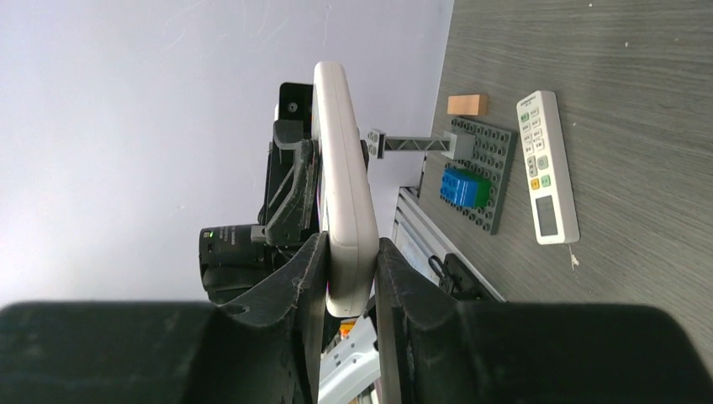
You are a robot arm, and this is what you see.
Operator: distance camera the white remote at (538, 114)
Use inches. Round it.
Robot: 14 in.
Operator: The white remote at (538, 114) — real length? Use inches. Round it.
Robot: 6 in.
